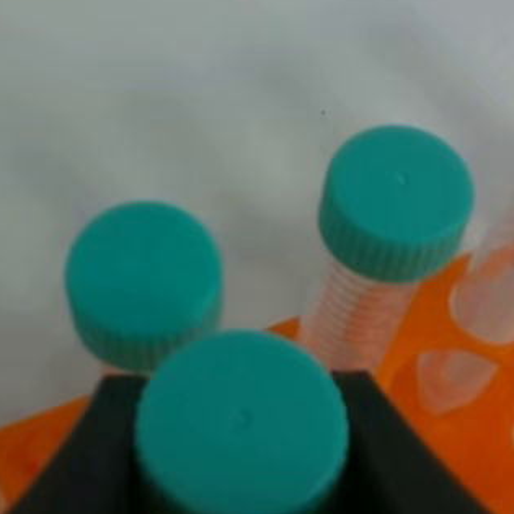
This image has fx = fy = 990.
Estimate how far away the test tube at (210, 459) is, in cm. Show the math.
Real span ≈ 1.9 cm
Endpoints: (136, 459), (346, 459)
Apparent span = 346 − 136 = 210 px
Distance = focal length × real span / apparent span = 990 × 1.9 / 210 = 9.0 cm
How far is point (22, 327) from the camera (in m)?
0.26
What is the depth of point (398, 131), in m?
0.14
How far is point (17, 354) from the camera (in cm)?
26.0
